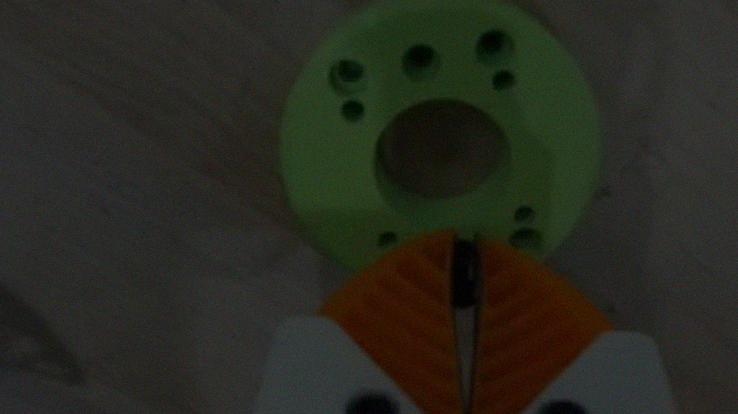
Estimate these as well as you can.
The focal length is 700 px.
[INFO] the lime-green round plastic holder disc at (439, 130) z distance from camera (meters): 0.203
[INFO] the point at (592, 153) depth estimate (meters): 0.186
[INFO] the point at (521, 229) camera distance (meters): 0.203
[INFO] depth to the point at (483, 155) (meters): 0.205
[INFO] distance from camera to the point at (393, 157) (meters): 0.205
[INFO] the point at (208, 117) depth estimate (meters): 0.207
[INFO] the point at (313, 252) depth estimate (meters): 0.227
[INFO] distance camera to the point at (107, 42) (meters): 0.199
